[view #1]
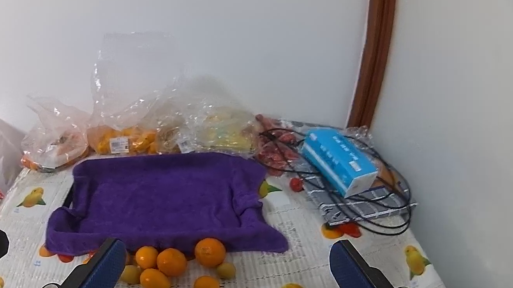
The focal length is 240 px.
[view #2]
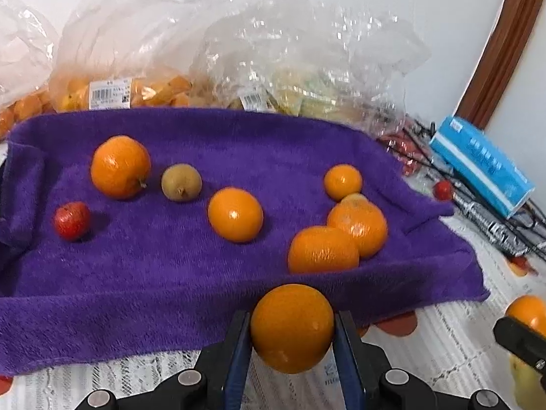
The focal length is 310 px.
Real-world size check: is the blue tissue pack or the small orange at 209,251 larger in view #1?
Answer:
the blue tissue pack
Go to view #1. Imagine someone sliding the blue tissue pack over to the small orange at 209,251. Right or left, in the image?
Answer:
left
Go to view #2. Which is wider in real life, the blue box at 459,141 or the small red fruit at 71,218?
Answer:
the blue box
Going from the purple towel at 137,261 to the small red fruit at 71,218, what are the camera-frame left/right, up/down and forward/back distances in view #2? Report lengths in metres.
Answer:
left: 0.039m; up: 0.025m; back: 0.017m
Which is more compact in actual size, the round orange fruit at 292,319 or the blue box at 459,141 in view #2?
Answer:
the round orange fruit
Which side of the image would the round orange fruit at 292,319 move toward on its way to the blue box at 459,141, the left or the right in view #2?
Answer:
right
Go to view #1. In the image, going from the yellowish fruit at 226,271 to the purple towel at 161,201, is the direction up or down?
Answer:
up
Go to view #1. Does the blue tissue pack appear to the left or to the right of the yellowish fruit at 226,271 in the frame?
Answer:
right
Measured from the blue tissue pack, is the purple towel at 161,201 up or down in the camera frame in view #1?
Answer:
down
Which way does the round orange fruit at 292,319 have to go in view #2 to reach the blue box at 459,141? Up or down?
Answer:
up
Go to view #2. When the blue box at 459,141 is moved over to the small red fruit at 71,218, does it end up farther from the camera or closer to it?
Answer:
closer
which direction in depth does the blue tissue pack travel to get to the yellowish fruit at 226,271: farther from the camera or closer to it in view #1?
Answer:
closer
